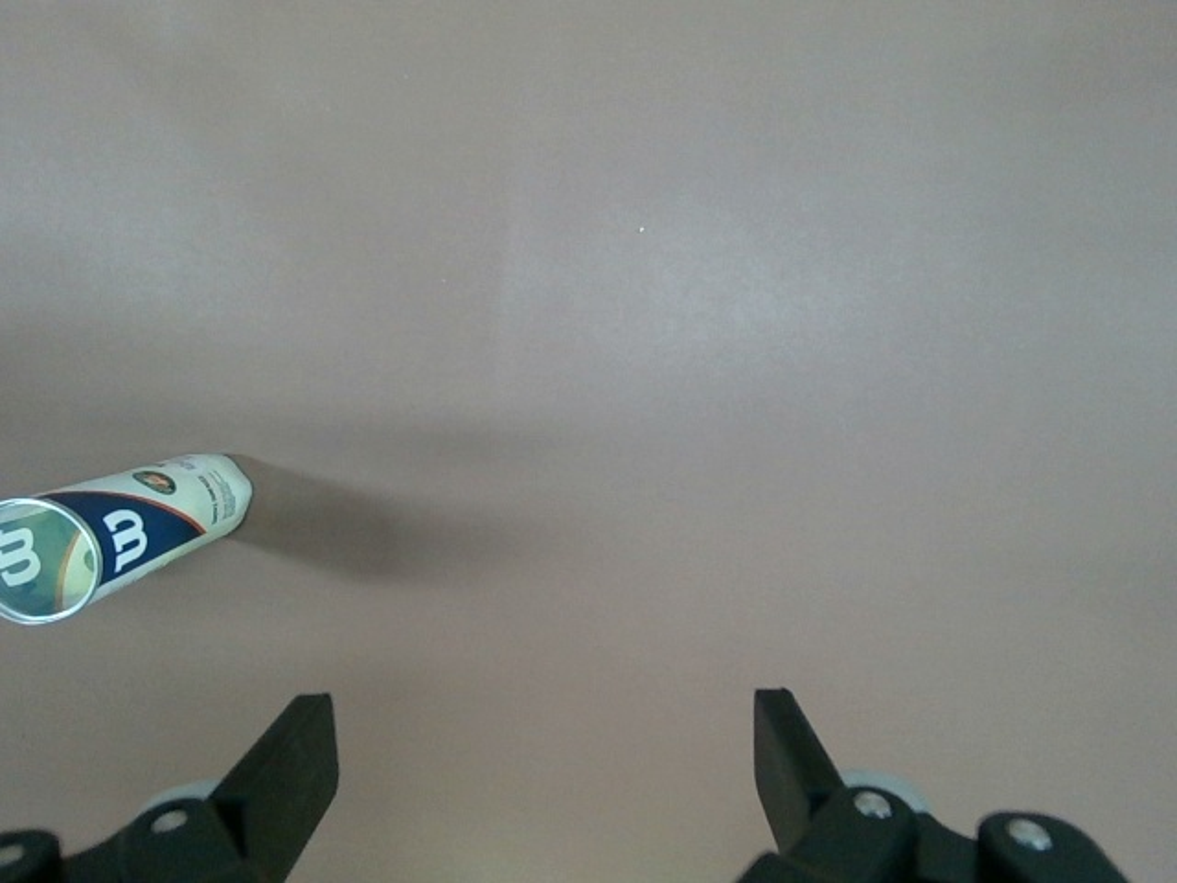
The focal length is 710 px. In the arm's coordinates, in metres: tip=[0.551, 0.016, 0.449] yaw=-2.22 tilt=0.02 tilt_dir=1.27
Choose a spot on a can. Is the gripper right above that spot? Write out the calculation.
Can: at (116, 534)
Going straight down, the gripper lands at: (583, 450)
Offset right in the image: about -0.285 m
Offset up in the image: about -0.025 m
Image right, in the arm's axes = (cos(yaw), sin(yaw)) = (cos(-2.22), sin(-2.22)) = (-0.605, -0.797)
Image up, in the arm's axes = (-sin(yaw), cos(yaw)) = (0.797, -0.605)
Move = offset right * image right + offset up * image up = -0.285 * (-0.605, -0.797) + (-0.025) * (0.797, -0.605) = (0.152, 0.242) m
New position = tip + move = (0.551, 0.016) + (0.152, 0.242) = (0.703, 0.258) m
Distance to move = sqrt(0.152^2 + 0.242^2) = 0.286 m
Lined up (within 0.02 m)? 0.286 >= 0.02, so no
